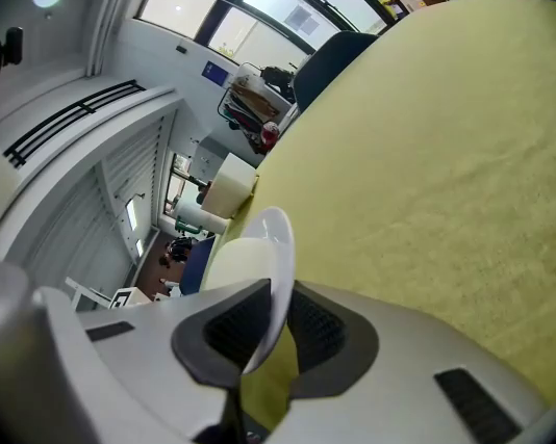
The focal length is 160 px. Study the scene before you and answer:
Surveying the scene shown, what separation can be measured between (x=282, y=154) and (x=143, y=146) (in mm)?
3770

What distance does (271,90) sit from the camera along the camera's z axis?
2.19 m

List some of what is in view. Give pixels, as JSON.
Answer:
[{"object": "plate", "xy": [273, 227]}, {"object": "pale food", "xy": [234, 261]}]

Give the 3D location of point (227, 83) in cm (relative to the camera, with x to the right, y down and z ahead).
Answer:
(-93.3, -246.8, 214.5)

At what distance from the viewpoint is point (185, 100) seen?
2.34 m

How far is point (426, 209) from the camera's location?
90mm

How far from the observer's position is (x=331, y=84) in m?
0.35

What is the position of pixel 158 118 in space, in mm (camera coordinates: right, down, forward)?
(-2113, -1766, 2015)

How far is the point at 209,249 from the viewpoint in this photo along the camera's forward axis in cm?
80.4

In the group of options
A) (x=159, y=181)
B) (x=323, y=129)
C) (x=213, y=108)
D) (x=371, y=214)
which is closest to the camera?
(x=371, y=214)

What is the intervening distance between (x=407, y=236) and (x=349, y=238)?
0.177 feet

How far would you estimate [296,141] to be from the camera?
38.4cm

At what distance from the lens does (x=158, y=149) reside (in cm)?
311.8

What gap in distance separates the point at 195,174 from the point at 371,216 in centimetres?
394.8

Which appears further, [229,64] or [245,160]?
[245,160]

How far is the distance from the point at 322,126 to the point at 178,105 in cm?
360.5

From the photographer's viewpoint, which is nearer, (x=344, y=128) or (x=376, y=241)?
(x=376, y=241)

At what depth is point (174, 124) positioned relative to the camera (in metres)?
2.73
